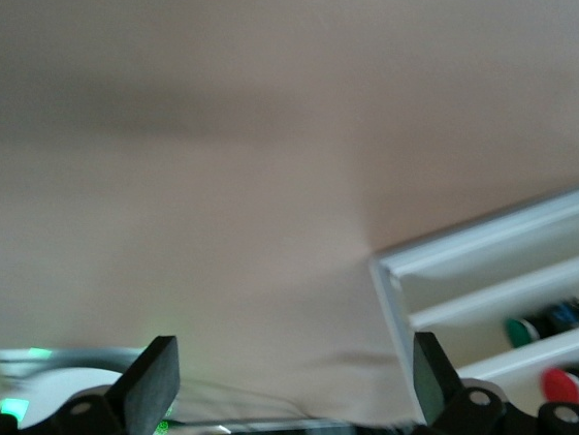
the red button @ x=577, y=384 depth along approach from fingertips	0.169 m
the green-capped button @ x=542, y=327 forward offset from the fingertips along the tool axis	0.234 m
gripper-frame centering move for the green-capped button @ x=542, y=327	0.234 m to the right and 0.097 m down
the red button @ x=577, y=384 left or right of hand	right
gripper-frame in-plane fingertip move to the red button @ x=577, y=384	0.230 m to the right and 0.120 m down
